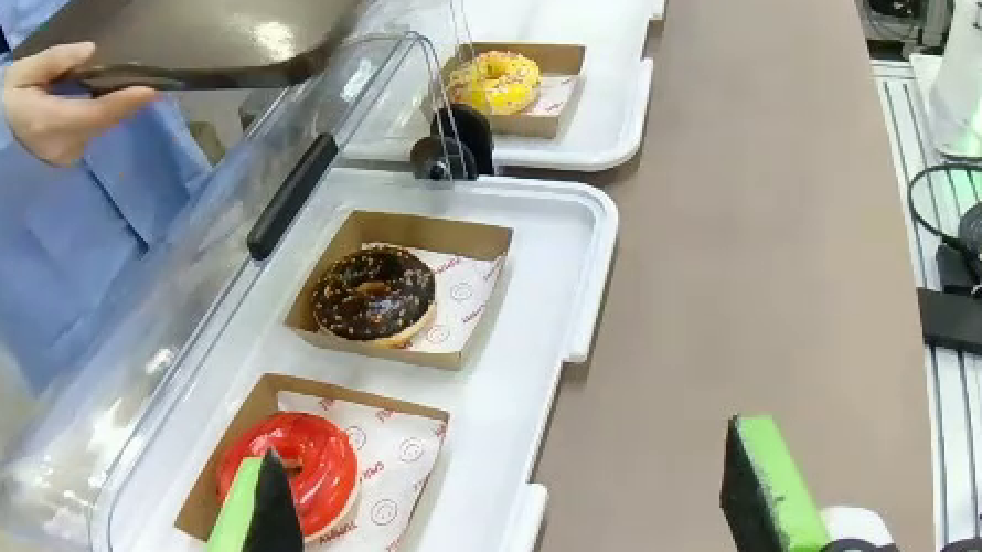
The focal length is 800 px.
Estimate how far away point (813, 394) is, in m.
0.492
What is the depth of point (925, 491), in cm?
41.8
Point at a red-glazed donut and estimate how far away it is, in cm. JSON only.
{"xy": [312, 444], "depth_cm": 48.9}
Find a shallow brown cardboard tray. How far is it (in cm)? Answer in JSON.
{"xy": [257, 411], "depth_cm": 53.0}
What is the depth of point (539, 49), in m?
0.828
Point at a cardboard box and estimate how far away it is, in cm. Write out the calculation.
Position in the image: (473, 241)
Edge pixels: (312, 270), (492, 301)
Apparent size = sqrt((492 - 312)**2 + (301 - 270)**2) = 183 px
Actual size ~ 14.5 cm
Depth = focal length * actual size / apparent size = 800 * 14.5 / 183 = 63.4 cm
